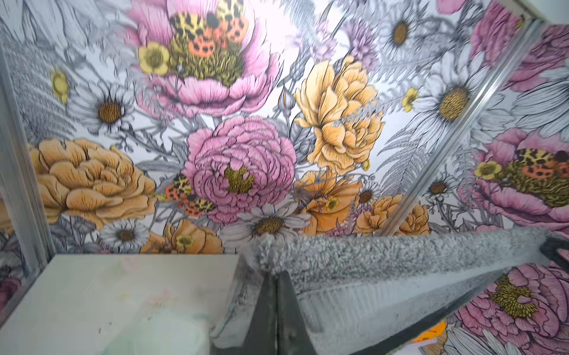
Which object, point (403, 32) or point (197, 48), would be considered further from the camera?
point (403, 32)

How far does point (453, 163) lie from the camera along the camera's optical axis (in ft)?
2.392

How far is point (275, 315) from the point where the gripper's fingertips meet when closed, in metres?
0.026

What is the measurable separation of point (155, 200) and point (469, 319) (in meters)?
1.030

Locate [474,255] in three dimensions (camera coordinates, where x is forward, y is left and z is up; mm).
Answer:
(162, -160, -65)

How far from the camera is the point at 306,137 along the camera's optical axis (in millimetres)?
603

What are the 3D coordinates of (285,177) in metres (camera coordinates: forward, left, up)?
(0.651, -0.025, -0.018)

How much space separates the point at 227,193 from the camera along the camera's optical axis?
0.624 metres

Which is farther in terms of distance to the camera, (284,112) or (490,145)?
(490,145)

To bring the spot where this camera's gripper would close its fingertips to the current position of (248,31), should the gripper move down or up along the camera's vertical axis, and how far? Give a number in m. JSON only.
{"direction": "up", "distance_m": 0.340}

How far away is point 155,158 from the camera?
1.706ft

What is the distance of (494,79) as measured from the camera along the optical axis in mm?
636

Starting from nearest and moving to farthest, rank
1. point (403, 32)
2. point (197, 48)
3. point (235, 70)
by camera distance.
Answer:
1. point (197, 48)
2. point (235, 70)
3. point (403, 32)

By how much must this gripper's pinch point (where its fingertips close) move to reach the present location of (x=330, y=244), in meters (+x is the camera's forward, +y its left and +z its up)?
(0.011, -0.029, 0.015)

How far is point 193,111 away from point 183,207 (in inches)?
11.20

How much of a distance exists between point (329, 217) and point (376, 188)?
21.3 centimetres

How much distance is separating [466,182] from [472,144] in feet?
0.398

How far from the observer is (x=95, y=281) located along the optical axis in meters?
0.540

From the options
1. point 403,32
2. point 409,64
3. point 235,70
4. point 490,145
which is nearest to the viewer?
point 235,70

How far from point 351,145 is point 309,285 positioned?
614 millimetres

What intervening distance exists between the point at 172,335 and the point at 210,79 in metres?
0.595

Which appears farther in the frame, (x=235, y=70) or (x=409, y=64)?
(x=409, y=64)

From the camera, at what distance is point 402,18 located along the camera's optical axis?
1.669 feet

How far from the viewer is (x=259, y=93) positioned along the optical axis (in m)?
0.508

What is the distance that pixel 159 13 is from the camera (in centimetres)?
38.9

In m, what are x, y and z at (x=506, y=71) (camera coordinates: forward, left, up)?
(0.618, -0.711, 0.289)

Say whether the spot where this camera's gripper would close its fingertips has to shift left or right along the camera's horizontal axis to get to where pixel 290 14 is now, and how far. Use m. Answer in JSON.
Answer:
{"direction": "right", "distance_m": 0.030}
